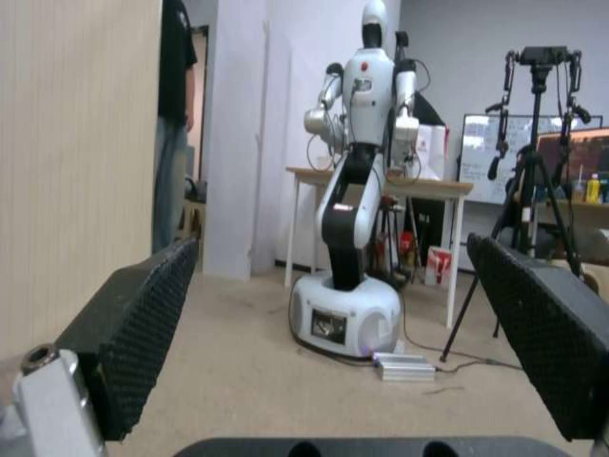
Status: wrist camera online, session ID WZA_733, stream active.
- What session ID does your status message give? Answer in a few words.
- WZA_733
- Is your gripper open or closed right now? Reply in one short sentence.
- My gripper is open.
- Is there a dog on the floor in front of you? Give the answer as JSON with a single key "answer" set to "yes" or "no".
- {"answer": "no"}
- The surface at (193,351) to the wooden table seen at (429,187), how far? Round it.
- 5 feet
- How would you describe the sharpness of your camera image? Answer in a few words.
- Slightly soft and grainy
